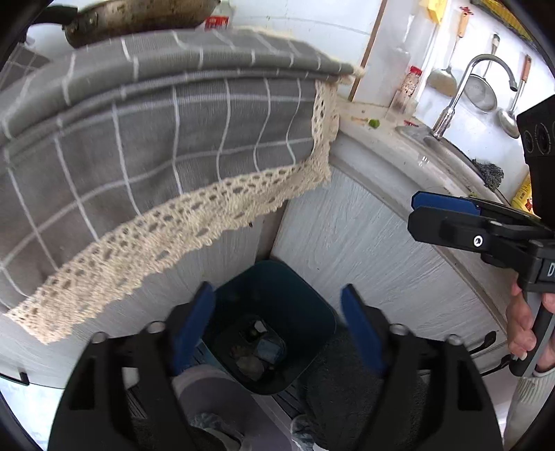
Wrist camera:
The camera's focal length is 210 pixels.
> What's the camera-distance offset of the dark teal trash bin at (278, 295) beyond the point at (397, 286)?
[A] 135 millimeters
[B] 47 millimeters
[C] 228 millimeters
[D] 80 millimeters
C
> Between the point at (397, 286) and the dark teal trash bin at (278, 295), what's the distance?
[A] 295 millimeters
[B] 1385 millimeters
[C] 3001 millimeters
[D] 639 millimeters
A
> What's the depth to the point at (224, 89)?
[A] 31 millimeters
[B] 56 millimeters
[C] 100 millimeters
C
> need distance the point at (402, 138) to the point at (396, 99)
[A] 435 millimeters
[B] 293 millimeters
B
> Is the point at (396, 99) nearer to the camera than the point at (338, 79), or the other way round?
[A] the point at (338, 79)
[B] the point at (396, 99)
A
